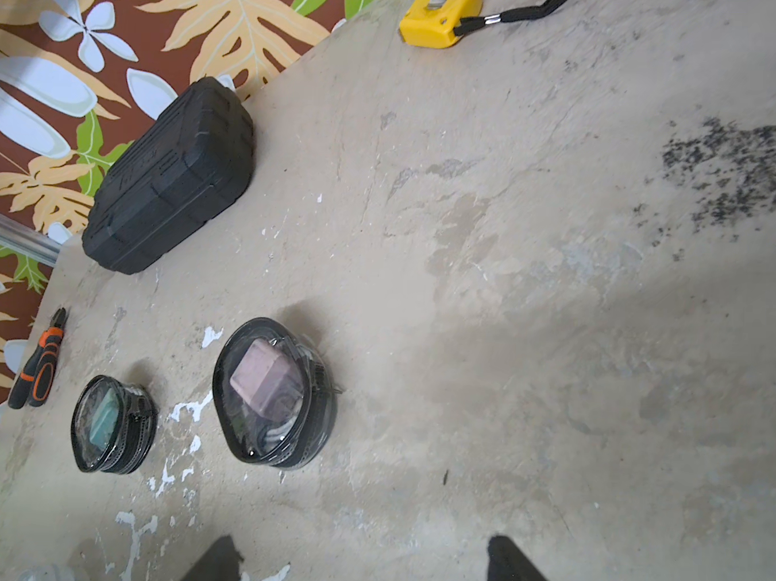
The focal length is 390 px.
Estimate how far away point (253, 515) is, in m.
0.278
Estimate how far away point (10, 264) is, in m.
0.766
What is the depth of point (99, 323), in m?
0.547
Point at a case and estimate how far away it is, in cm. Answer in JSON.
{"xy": [180, 176], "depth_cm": 39.5}
